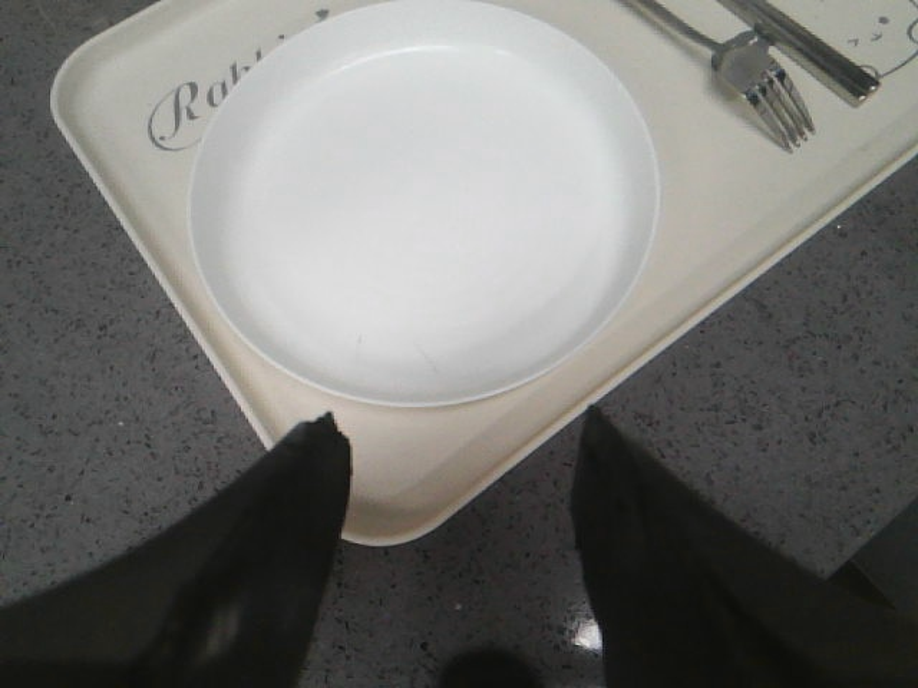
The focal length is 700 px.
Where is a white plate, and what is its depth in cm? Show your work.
Position in the image: (425, 187)
Endpoints: (190, 202), (657, 202)
Apparent size = 657 − 190 = 467 px
Actual size ≈ 18.4 cm
Distance = focal length × actual size ÷ apparent size = 700 × 18.4 ÷ 467 = 27.6 cm
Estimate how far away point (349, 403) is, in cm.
26.4
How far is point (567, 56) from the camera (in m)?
0.312
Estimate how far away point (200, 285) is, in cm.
28.4
